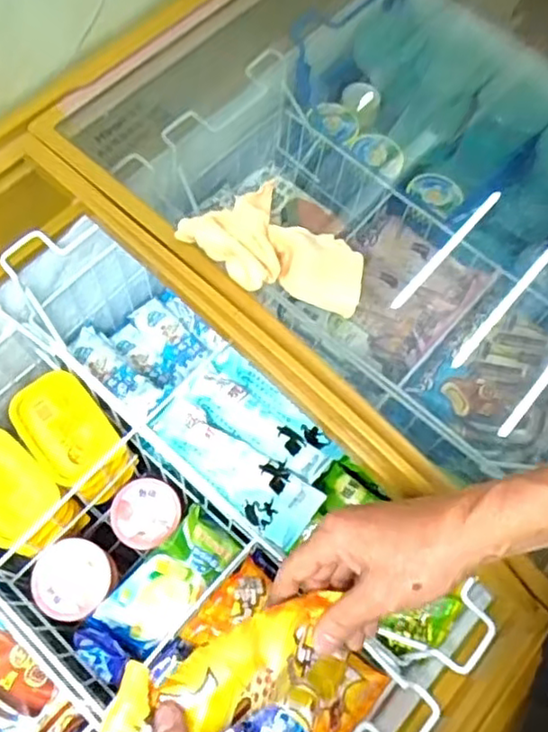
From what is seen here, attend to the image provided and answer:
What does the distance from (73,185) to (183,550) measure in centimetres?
39.7

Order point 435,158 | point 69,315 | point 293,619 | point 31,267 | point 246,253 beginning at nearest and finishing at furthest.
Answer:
1. point 293,619
2. point 246,253
3. point 31,267
4. point 69,315
5. point 435,158

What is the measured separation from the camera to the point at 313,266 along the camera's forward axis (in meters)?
0.54

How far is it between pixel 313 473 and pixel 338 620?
10.21 inches

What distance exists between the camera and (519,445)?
70.2cm

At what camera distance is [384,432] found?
20.64 inches

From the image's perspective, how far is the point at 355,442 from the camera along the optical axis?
0.52 meters

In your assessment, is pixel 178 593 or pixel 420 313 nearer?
pixel 178 593

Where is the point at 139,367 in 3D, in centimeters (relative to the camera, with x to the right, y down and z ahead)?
(-17.6, 0.2, 85.8)

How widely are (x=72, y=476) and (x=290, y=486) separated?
0.762 ft

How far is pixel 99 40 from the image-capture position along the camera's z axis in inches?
25.65

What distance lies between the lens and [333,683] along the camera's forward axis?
0.62m

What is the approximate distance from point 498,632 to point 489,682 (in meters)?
0.04

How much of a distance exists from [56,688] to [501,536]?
0.45 m

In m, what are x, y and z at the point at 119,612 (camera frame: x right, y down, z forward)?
(-0.163, 0.260, 0.699)

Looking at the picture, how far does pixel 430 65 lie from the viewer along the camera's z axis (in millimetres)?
851

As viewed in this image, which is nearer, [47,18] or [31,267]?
[47,18]

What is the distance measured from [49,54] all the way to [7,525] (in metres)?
0.47

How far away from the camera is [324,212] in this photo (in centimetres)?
83.7

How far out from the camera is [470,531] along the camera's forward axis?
1.345 ft

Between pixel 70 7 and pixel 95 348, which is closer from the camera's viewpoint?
pixel 70 7

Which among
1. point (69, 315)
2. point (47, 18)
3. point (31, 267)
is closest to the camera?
point (47, 18)

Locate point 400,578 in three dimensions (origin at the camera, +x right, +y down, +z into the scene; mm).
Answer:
(80, 133, 423)
